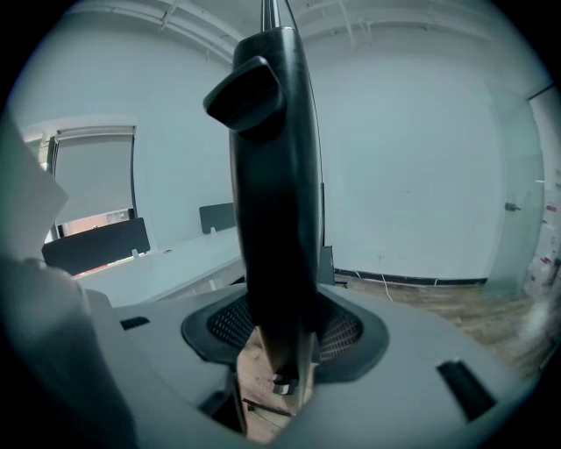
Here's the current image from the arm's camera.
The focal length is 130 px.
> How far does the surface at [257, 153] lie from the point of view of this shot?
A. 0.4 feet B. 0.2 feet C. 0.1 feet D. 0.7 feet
B
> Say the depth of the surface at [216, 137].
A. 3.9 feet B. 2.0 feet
A
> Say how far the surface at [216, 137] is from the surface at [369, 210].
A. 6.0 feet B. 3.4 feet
A
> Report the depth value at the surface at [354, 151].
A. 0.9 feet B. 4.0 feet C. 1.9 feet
B
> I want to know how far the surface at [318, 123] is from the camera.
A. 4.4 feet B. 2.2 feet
A
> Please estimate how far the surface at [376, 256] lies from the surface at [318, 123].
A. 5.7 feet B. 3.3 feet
A
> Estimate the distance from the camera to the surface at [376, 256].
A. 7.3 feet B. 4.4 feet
B
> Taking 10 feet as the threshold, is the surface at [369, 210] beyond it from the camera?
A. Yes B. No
B
